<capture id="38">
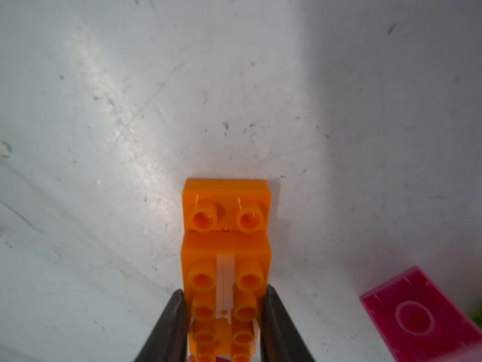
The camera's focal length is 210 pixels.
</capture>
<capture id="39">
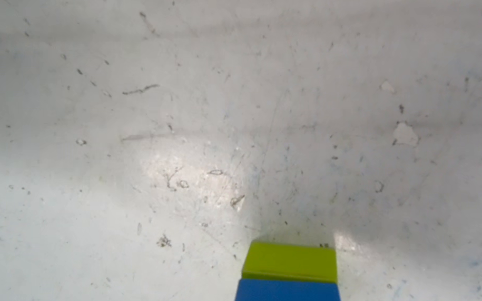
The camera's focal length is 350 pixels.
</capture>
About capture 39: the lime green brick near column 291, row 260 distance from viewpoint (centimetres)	12
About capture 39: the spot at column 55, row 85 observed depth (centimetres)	13
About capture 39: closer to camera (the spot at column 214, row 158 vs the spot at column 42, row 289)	spot at column 214, row 158
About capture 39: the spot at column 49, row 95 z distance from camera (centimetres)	13
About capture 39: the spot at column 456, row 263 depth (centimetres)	12
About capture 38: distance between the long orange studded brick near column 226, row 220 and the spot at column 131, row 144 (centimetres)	4
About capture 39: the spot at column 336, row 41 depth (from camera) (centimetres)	11
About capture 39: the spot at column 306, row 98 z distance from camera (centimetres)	11
